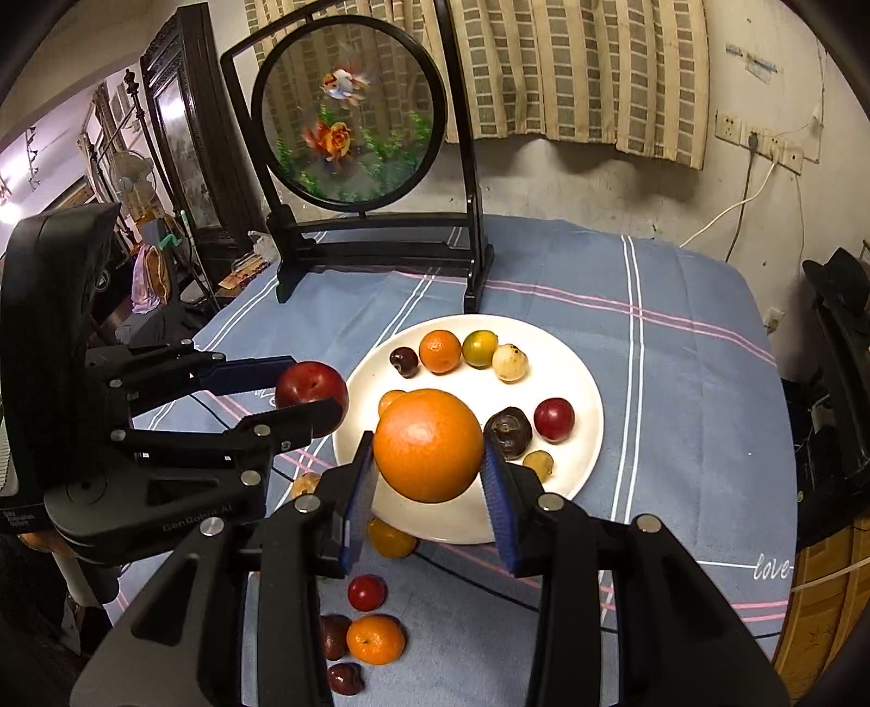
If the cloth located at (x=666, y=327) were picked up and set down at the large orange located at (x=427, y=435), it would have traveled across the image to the left.
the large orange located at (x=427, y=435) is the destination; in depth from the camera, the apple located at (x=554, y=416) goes closer
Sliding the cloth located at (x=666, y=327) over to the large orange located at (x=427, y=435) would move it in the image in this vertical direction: down.
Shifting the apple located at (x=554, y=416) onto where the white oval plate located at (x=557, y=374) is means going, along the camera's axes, 2.4 centimeters to the right, 3.3 centimeters up and 5.4 centimeters forward.
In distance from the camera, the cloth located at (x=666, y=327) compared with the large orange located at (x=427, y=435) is farther.
